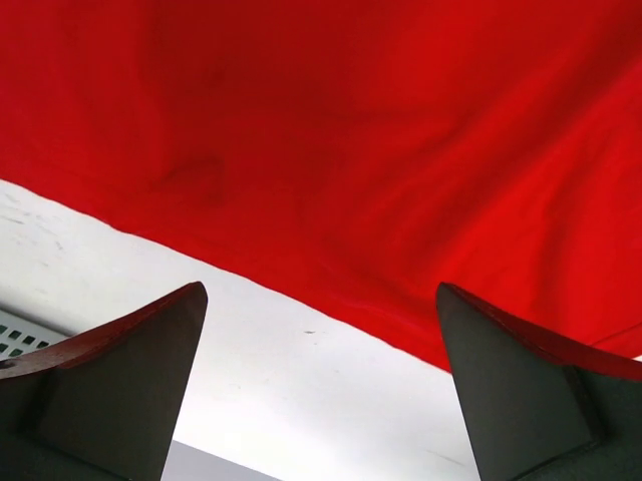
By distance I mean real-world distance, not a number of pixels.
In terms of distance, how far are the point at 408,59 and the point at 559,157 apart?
7.8cm

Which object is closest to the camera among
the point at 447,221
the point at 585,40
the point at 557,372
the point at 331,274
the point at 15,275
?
the point at 557,372

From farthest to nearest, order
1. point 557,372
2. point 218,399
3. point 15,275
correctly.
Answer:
point 218,399 → point 15,275 → point 557,372

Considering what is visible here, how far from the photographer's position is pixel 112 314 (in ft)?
0.987

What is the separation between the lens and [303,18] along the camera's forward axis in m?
0.149

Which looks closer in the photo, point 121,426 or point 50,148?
point 121,426

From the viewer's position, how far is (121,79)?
176 mm

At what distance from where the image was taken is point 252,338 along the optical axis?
0.968ft

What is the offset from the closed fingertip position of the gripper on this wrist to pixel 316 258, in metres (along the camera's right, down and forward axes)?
(-0.002, -0.011, 0.081)

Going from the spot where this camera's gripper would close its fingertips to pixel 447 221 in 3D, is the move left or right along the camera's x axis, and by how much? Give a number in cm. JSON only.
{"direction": "right", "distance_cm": 6.5}

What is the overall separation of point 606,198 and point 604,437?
14.8 cm

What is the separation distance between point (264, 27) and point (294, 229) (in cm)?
10.1

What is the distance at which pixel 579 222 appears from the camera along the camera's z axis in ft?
0.605

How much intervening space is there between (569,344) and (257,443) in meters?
0.408

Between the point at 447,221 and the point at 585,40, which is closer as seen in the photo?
the point at 585,40

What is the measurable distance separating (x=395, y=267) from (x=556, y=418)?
0.504ft

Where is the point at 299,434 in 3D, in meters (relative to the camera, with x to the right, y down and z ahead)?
(-0.024, 0.189, 0.393)

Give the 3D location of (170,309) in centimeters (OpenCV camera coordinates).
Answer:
(-4.6, 1.9, 11.8)

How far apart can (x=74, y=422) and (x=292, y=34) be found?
145mm

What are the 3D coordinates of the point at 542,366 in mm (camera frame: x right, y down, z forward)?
(44, 24, 78)

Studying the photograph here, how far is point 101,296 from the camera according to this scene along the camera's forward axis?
0.942 feet

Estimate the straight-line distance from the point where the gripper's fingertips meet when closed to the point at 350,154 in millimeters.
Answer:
71

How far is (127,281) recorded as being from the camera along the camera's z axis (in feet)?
0.890

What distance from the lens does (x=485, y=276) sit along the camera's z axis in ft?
0.721

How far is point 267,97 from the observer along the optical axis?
17.2 centimetres

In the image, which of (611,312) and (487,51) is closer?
(487,51)

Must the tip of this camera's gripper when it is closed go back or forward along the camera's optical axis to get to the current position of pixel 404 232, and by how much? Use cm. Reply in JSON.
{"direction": "forward", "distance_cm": 6.0}
